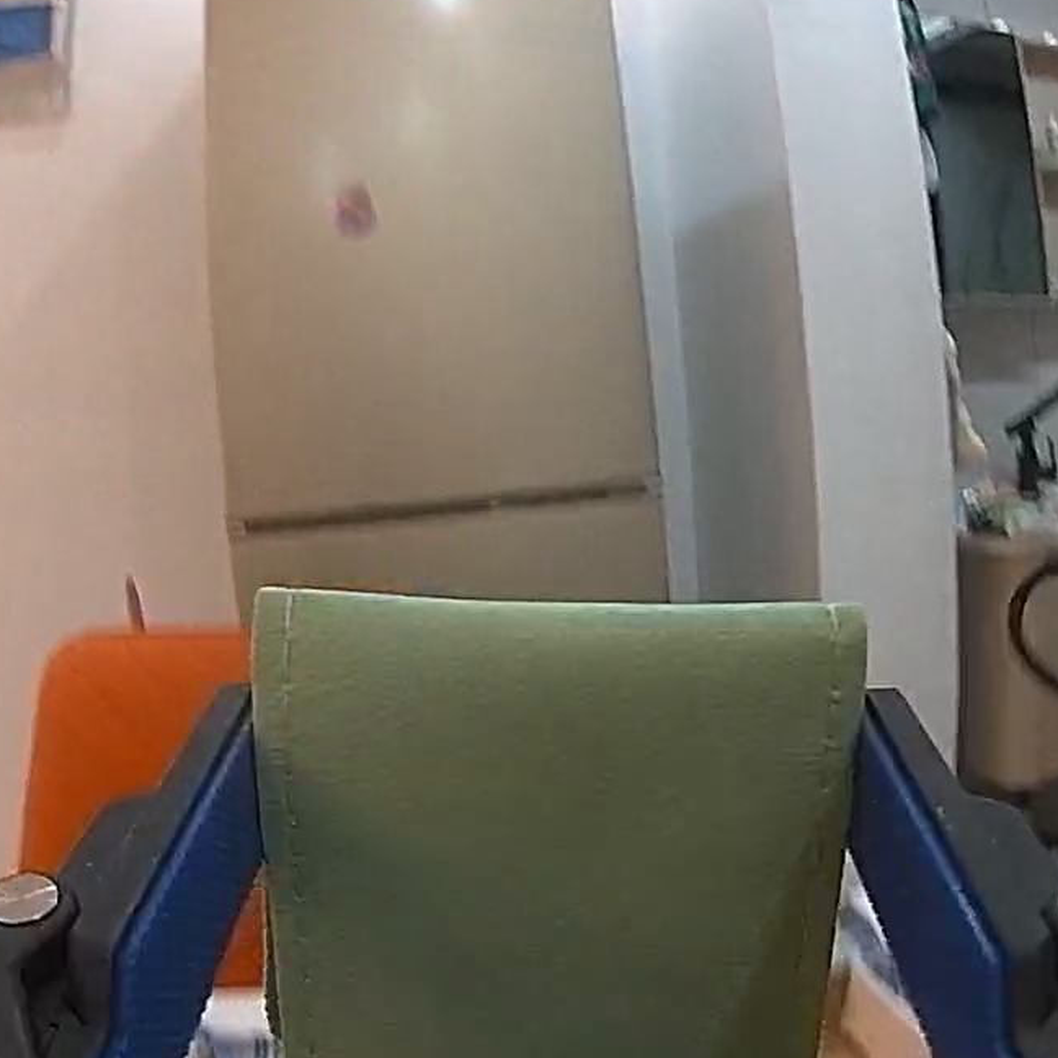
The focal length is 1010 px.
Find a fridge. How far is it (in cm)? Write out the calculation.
Position in the image: (425, 232)
Edge pixels: (208, 261), (636, 225)
Size in the image = sqrt((636 - 208)^2 + (261 - 225)^2) = 430 px
Physical size ≈ 52.1 cm
Depth = focal length * physical size / size in the image = 1010 * 52.1 / 430 = 122.4 cm
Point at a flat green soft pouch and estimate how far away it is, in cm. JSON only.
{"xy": [539, 902], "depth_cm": 10.7}
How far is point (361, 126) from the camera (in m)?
1.148
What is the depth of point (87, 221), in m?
1.544
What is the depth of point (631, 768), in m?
0.109
